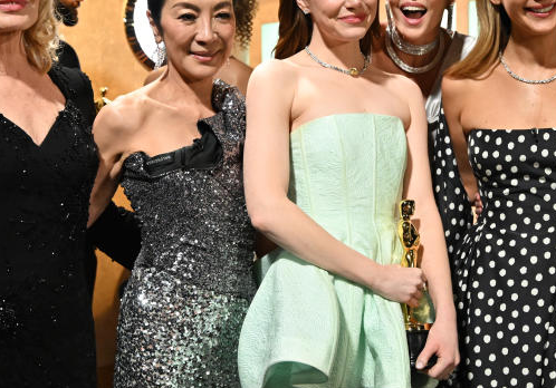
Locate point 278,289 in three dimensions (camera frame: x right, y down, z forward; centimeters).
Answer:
(0, 23, 169)

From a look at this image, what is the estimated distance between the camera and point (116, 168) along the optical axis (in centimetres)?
196

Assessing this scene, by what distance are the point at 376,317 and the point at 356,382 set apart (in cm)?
16

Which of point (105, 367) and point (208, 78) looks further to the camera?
point (105, 367)

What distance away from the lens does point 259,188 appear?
1645 millimetres

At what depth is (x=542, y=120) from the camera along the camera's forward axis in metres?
1.98

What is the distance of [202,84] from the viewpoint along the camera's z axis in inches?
79.7

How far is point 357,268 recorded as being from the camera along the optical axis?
64.0 inches

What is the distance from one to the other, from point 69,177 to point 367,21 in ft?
2.69

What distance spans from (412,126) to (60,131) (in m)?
0.88

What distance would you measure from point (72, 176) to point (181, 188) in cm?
28

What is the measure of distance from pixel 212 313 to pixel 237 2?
1.01 metres

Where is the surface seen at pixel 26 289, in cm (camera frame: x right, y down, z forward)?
(-57, 22, 165)

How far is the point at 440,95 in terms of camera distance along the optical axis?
2435mm

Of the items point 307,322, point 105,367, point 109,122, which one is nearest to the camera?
point 307,322

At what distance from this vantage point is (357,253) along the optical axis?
1634 mm

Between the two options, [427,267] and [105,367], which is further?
[105,367]

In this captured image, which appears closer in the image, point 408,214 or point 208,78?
point 408,214

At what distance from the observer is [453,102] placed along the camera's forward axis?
2.14 meters

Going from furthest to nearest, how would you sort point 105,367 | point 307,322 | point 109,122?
point 105,367
point 109,122
point 307,322

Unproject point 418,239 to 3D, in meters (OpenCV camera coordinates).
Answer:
(0.34, 0.11, 1.70)

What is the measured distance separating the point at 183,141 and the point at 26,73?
0.42m

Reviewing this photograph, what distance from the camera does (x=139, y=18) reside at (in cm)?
420
